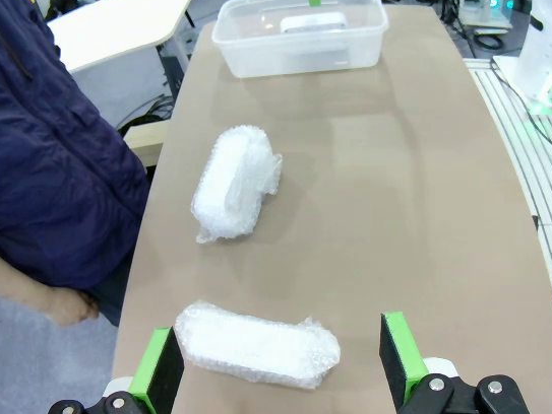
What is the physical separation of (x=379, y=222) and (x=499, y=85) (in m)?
0.629

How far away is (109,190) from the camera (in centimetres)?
63.7

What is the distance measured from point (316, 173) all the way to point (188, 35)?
1.530 m

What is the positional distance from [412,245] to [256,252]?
0.210 m

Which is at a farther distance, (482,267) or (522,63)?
(522,63)

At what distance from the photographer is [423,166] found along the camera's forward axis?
533 millimetres

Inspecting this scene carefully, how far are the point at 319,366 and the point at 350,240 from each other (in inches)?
7.83

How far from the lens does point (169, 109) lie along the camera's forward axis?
7.096 ft

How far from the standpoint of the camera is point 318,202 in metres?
0.528

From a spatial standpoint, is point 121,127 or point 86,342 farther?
point 121,127

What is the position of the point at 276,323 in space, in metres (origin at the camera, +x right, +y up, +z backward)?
(0.000, -0.119, -0.367)

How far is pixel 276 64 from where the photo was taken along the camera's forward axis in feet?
2.202

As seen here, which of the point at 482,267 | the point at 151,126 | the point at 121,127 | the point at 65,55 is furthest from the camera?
the point at 121,127

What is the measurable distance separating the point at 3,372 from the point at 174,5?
75.21 inches

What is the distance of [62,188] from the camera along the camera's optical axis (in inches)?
20.77

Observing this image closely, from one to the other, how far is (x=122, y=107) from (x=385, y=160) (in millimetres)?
2193

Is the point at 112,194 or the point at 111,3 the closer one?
the point at 112,194

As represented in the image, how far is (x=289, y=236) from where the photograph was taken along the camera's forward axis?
504mm

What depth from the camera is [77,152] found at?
57.6cm

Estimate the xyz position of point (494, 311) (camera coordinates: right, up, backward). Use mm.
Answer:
(276, -128, -396)

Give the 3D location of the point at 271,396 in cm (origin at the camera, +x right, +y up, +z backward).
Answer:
(-0.5, -22.0, -39.0)

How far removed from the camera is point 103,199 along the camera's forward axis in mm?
612

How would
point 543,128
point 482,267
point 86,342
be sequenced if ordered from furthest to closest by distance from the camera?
1. point 86,342
2. point 543,128
3. point 482,267
